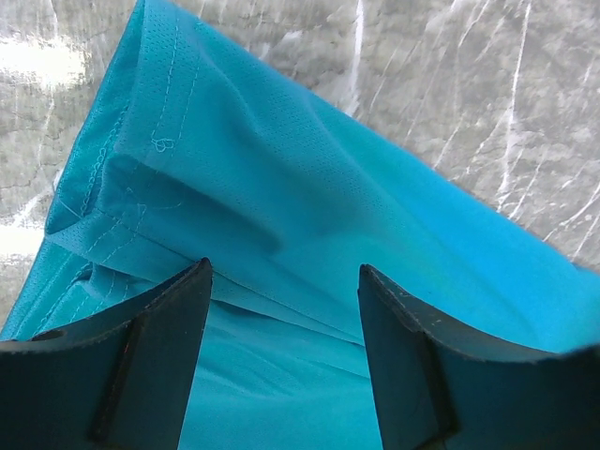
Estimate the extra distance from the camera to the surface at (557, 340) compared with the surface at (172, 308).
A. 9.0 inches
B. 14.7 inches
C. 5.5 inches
A
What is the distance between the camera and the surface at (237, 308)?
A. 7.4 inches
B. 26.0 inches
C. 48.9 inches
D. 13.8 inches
A
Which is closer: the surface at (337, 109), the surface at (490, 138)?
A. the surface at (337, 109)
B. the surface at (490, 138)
A
